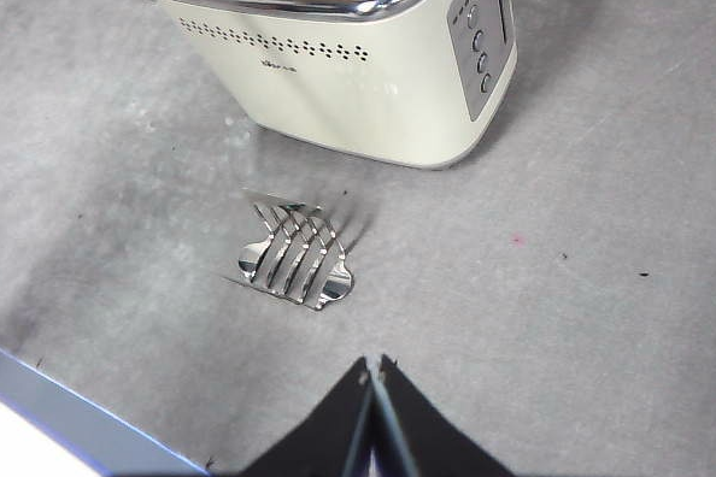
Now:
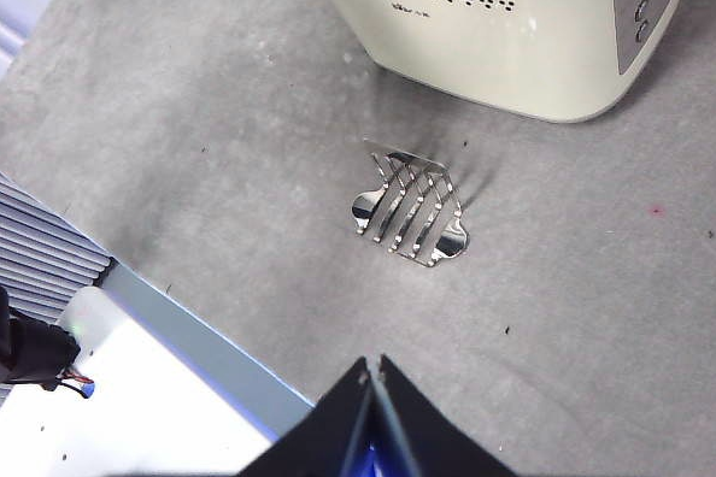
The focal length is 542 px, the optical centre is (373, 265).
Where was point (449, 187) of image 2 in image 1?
[332, 233]
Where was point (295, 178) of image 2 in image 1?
[179, 236]
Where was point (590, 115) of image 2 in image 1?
[451, 159]
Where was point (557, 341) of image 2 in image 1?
[442, 368]
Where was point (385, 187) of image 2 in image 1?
[270, 238]
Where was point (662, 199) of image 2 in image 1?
[521, 229]
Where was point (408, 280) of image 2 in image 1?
[297, 325]
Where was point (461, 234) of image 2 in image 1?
[346, 276]
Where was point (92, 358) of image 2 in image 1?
out of view
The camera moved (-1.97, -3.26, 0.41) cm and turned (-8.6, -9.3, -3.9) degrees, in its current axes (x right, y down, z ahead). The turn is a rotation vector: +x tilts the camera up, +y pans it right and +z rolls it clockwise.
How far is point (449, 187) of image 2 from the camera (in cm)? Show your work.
Same point in image 1: (332, 233)
Lens distortion: small
With the camera's turn undone = (332, 233) rotated by (8.6, 9.3, 3.9) degrees = (425, 150)
Shift in y = 150 - 187 = -37 px
Pixels from centre = 150 - 265 = -115 px
Depth = (focal length * move down - pixels from centre * move ahead) / shift = (542 * (-3.26) - (-115) * 0.41) / (-37) = (-1766.92 - (-47.15)) / (-37) = -1719.77 / (-37) = 46.5 cm
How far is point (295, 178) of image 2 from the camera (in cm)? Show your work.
Same point in image 1: (179, 236)
Lens distortion: small
With the camera's turn undone = (179, 236) rotated by (8.6, 9.3, 3.9) degrees = (276, 146)
Shift in y = 146 - 178 = -32 px
Pixels from centre = 146 - 265 = -119 px
Depth = (focal length * move down - pixels from centre * move ahead) / shift = (542 * (-3.26) - (-119) * 0.41) / (-32) = (-1766.92 - (-48.79)) / (-32) = -1718.13 / (-32) = 53.7 cm
